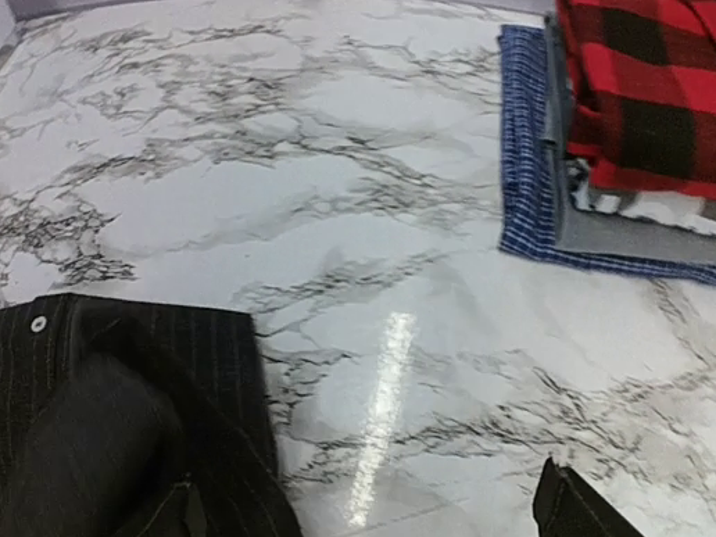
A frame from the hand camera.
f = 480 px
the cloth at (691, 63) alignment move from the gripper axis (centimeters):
right 17.8 / up 10.0
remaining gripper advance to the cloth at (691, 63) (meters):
0.158
